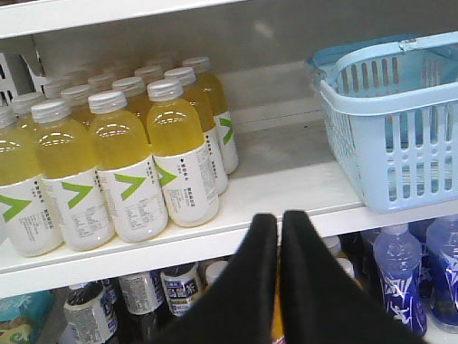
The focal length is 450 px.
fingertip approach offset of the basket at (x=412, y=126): 34.4 centimetres
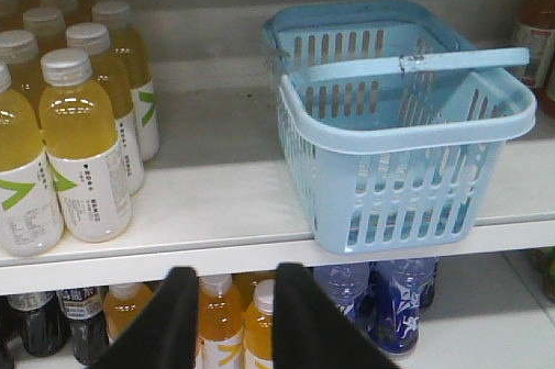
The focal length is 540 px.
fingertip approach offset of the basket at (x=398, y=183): 32.6 centimetres
